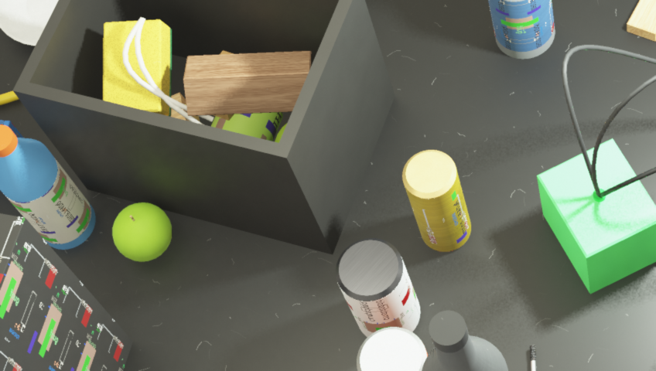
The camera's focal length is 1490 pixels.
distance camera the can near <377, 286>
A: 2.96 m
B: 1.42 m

B

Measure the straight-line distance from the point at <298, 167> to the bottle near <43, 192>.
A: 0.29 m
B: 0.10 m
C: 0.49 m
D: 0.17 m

A

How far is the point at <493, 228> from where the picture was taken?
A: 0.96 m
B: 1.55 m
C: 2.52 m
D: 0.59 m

B

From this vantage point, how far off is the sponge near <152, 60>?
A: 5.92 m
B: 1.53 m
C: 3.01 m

B

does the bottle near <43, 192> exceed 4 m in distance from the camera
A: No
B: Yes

A

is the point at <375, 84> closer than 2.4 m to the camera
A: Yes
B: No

A

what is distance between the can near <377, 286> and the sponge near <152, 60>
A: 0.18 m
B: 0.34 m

B

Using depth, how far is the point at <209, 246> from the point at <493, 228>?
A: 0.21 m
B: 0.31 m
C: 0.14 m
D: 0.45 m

B

